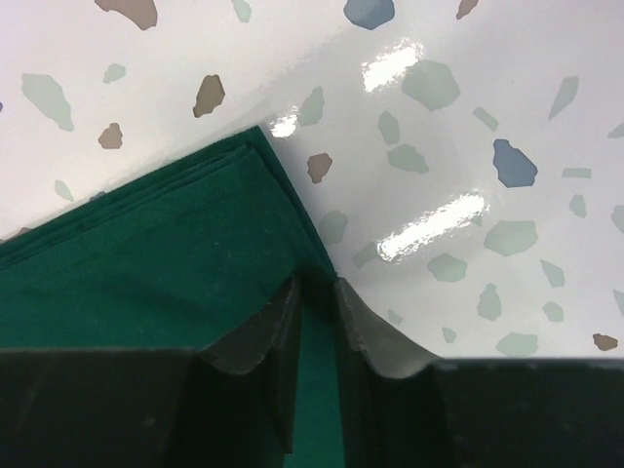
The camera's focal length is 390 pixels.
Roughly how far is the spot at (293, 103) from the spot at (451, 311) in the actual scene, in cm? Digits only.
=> 10.4
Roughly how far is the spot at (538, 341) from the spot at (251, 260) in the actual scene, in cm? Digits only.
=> 12.8
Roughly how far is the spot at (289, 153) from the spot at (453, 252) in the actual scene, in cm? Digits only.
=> 7.5
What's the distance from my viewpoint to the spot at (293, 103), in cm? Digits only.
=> 13.3
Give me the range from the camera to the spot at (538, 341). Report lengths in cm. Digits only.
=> 16.4
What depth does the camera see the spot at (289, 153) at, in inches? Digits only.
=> 5.5
